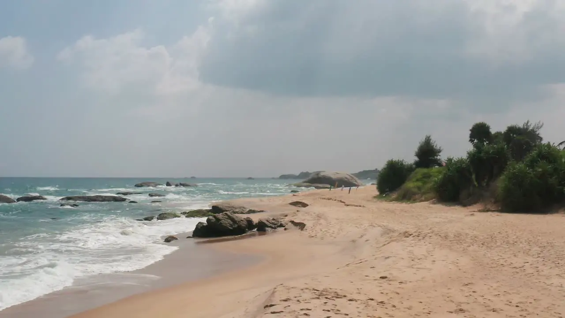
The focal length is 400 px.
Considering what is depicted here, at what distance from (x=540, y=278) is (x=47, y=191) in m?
81.8

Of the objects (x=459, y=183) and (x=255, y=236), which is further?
(x=459, y=183)

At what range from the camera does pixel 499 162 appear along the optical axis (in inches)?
998

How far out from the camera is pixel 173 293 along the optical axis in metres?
8.90

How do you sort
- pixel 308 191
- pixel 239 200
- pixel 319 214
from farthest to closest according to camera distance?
1. pixel 308 191
2. pixel 239 200
3. pixel 319 214

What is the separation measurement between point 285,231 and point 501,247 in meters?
10.1

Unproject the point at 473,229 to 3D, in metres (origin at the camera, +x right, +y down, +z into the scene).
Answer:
(6.51, 2.42, 13.70)

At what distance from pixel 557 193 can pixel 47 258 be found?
72.6ft

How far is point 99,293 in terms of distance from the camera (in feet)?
30.0

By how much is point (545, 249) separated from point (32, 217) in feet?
104

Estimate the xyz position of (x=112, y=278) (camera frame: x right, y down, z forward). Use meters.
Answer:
(-4.44, 3.14, 10.51)

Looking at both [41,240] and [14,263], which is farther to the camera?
[41,240]

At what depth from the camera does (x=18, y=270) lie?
36.6ft

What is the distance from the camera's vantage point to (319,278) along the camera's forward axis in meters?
8.27

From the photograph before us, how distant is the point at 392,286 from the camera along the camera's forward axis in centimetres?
757

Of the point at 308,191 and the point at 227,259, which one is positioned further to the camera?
the point at 308,191

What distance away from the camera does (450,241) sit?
38.9ft

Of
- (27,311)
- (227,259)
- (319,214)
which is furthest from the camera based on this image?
(319,214)

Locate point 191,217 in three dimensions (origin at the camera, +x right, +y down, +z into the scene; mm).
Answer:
(-6260, 3986, 27578)

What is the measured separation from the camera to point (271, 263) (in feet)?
39.8

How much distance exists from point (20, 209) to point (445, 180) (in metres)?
36.9

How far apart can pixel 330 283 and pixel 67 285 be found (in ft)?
21.6

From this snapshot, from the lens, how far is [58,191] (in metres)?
74.8
